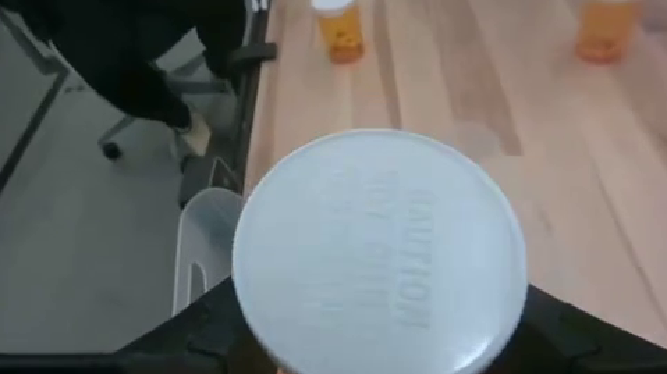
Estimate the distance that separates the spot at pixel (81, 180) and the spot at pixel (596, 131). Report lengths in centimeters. 183.4 centimetres
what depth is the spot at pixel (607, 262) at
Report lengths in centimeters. 29.0 centimetres
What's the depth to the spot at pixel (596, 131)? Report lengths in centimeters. 35.1 centimetres
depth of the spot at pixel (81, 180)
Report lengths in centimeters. 174.3 centimetres
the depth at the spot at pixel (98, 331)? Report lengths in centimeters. 131.2 centimetres
